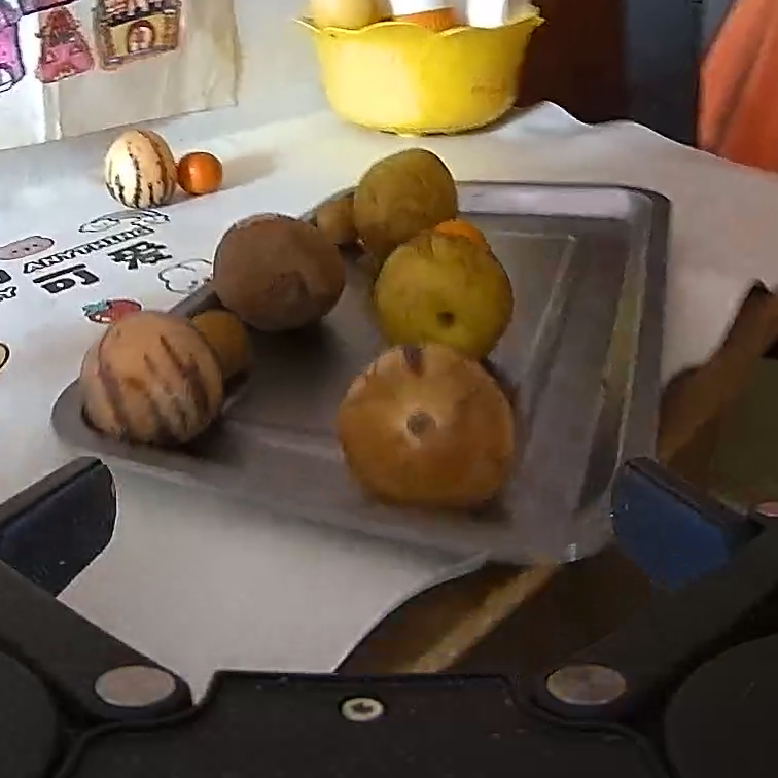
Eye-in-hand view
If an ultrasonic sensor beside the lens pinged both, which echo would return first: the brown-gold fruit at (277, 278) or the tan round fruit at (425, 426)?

the tan round fruit

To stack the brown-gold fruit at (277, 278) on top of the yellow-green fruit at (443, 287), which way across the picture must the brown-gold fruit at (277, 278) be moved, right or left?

right

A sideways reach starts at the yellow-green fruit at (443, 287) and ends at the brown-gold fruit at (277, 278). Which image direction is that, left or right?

left

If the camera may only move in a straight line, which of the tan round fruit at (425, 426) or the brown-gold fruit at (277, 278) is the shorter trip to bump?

the tan round fruit

